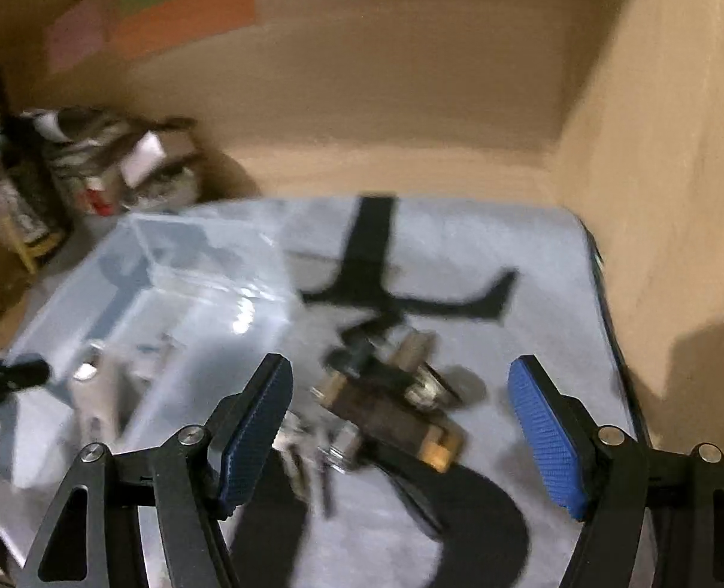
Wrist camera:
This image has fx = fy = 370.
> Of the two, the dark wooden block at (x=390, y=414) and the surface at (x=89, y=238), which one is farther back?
The surface at (x=89, y=238)
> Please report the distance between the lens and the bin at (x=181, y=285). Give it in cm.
Approx. 30.8 cm
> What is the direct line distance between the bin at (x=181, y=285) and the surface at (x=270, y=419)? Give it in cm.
Approx. 25.8 cm
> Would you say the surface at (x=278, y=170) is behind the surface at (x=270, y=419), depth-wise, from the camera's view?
Yes
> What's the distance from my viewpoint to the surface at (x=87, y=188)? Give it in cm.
Approx. 35.2 cm
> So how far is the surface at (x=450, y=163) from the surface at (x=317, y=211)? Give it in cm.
Approx. 15.7 cm
